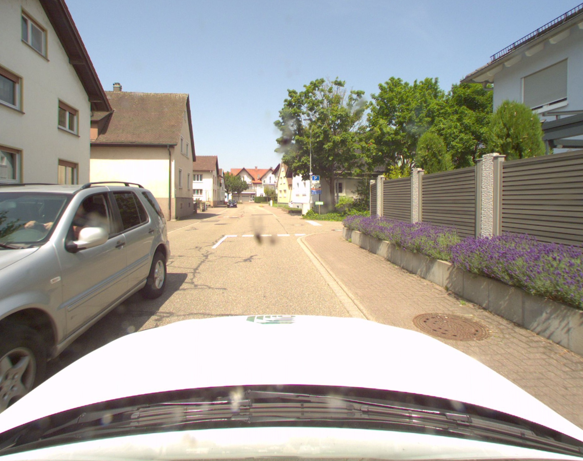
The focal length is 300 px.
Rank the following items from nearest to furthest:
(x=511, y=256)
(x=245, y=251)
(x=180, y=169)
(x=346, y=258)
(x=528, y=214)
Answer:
(x=511, y=256) → (x=528, y=214) → (x=346, y=258) → (x=245, y=251) → (x=180, y=169)

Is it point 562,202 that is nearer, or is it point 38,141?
point 562,202

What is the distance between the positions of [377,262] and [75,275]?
5.99 meters

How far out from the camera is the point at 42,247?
2.42m

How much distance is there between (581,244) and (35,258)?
212 inches

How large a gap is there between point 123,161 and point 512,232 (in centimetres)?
2184

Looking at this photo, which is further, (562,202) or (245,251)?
(245,251)

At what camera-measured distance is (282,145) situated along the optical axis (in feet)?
78.3

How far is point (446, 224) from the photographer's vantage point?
6.22m

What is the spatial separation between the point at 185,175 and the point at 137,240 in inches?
883

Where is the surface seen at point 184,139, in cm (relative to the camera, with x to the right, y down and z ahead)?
(-897, -751, 2400)

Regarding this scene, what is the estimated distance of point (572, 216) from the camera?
3810mm

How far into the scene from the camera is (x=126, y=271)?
3522 mm

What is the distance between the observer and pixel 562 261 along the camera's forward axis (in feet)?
10.7

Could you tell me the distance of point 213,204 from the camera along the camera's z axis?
50041 millimetres

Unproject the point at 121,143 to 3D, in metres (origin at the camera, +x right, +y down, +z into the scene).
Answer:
(-11.67, -5.83, 19.32)

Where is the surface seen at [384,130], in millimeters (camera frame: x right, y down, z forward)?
(6852, -7330, 22486)

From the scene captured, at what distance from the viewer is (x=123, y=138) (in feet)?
64.8

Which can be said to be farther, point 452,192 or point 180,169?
point 180,169

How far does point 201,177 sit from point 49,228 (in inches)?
1903

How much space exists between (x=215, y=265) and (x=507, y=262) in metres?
5.31

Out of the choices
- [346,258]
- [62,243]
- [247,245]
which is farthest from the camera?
[247,245]

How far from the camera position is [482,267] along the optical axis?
409 centimetres
